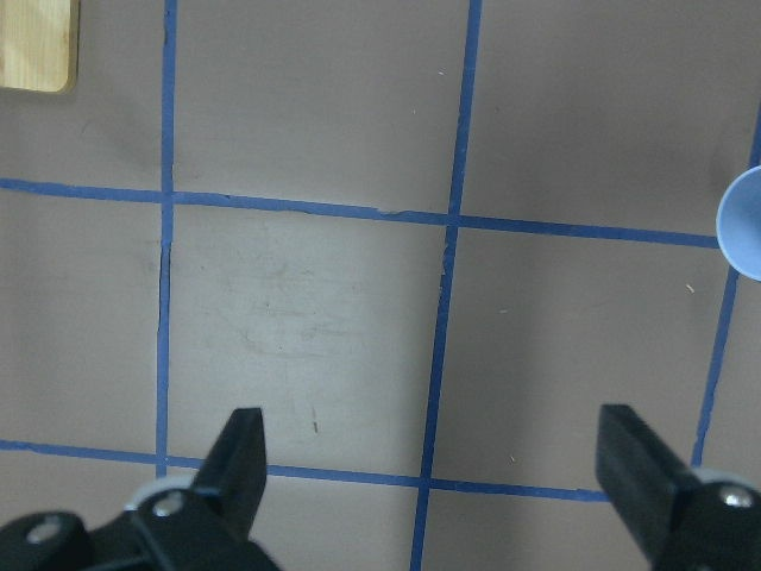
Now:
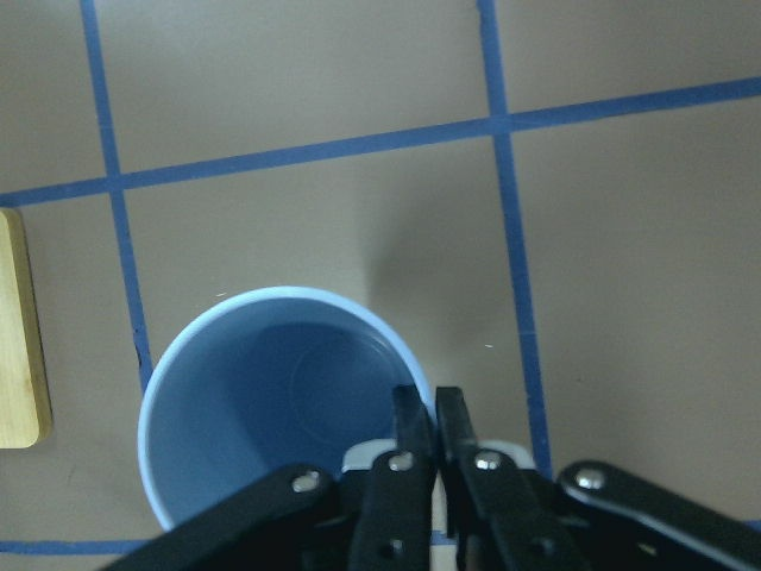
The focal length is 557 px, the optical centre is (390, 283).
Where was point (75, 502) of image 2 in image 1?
[84, 151]
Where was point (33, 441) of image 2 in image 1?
[60, 88]
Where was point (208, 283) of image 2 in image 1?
out of view
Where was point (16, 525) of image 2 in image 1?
[23, 164]
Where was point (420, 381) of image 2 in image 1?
moved
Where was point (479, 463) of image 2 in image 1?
on the gripper
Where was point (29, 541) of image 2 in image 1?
[33, 181]
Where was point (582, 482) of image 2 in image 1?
on the gripper
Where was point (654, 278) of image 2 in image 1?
[563, 49]
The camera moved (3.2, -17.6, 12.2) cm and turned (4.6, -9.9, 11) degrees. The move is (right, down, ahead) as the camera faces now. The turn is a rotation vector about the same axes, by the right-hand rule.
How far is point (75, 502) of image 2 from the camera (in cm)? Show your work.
Match in image 1: (84, 151)
Lens distortion: small
Corrected for the turn = (84, 151) rotated by (-4.6, 9.9, -11) degrees = (188, 252)
Parallax in y = 252 - 502 = -250 px
Pixels from centre = 252 - 283 = -31 px
Depth = (focal length * move down - pixels from centre * move ahead) / parallax = (557 * (-17.6) - (-31) * 12.2) / (-250) = (-9803.2 - (-378.2)) / (-250) = -9425 / (-250) = 37.7 cm
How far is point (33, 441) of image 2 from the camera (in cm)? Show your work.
Match in image 1: (60, 88)
Lens distortion: small
Corrected for the turn = (60, 88) rotated by (-4.6, 9.9, -11) degrees = (160, 201)
Parallax in y = 201 - 441 = -240 px
Pixels from centre = 201 - 283 = -82 px
Depth = (focal length * move down - pixels from centre * move ahead) / parallax = (557 * (-17.6) - (-82) * 12.2) / (-240) = (-9803.2 - (-1000.4)) / (-240) = -8802.8 / (-240) = 36.7 cm
